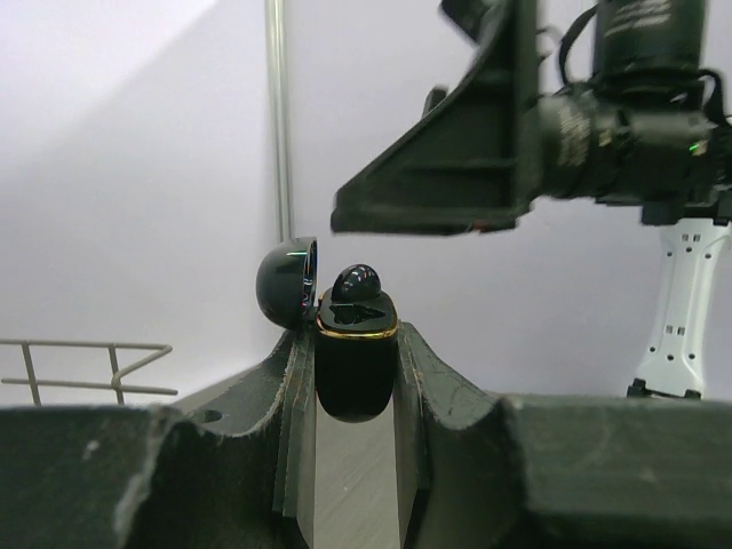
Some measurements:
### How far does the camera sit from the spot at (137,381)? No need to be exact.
78 centimetres

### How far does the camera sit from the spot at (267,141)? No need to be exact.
101 centimetres

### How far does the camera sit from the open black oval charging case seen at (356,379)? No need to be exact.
13 centimetres

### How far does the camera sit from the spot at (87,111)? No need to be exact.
67 centimetres

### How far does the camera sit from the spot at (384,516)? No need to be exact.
51 centimetres

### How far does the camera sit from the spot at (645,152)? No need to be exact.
24 centimetres

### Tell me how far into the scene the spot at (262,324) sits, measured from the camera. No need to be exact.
104 centimetres

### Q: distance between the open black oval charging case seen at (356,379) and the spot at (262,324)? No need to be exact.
95 centimetres

